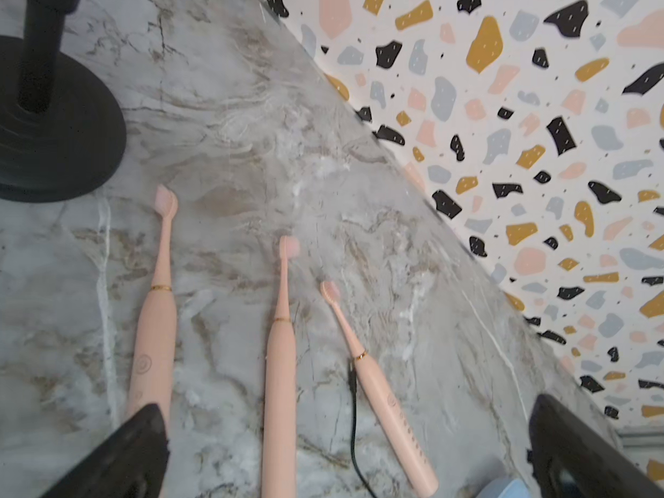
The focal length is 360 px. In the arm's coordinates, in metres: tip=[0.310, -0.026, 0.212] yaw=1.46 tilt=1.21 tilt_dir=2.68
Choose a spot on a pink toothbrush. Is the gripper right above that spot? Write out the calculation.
Pink toothbrush: at (386, 406)
Where the gripper would land: (119, 454)
Error right in the picture ≈ 0.213 m
Error up in the picture ≈ 0.042 m
Picture right, in the arm's axes = (cos(yaw), sin(yaw)) = (cos(1.46), sin(1.46)) = (0.111, 0.994)
Picture up, in the arm's axes = (-sin(yaw), cos(yaw)) = (-0.994, 0.111)
Move = error right × picture right + error up × picture up = 0.213 × (0.111, 0.994) + 0.042 × (-0.994, 0.111) = (-0.018, 0.216) m
Target = tip + move = (0.310, -0.026) + (-0.018, 0.216) = (0.292, 0.190) m
Distance to move = √((-0.018)² + 0.216²) = 0.217 m
Lined up (within 0.02 m)? 0.217 ≥ 0.02, so no
